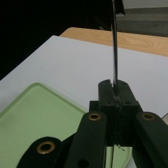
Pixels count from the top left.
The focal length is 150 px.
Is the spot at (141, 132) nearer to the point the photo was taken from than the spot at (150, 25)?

Yep.

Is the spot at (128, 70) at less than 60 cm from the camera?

Yep.

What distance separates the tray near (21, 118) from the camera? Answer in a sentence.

It's 43.6 cm away.

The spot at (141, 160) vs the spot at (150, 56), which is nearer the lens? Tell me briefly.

the spot at (141, 160)

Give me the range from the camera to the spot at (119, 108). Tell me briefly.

Looks like 7.9 cm.

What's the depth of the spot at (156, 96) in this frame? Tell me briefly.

Roughly 30.5 cm.

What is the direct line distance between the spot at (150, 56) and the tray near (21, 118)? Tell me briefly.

Around 38.5 cm, point to point.

